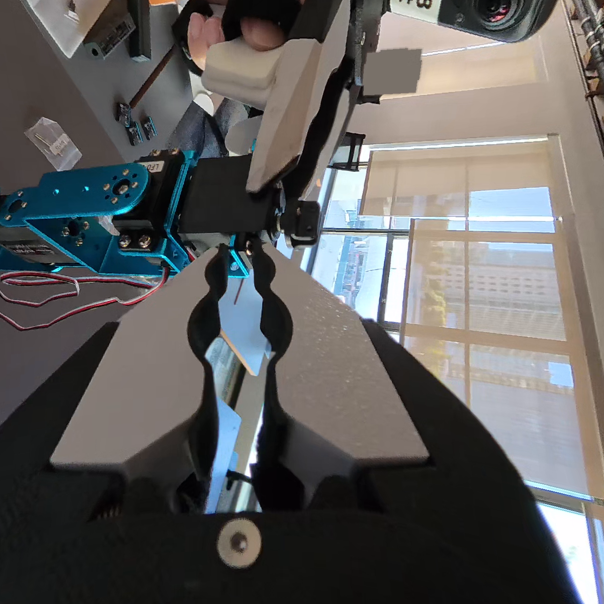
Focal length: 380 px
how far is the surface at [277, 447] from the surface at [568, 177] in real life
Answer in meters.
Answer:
~5.012 meters
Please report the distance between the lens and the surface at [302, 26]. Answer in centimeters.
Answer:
~14.9 centimeters
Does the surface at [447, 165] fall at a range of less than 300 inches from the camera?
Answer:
yes
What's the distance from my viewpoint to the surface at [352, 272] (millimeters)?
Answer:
~4409 millimeters
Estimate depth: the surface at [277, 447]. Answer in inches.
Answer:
~3.0 inches
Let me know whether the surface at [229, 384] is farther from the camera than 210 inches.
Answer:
no
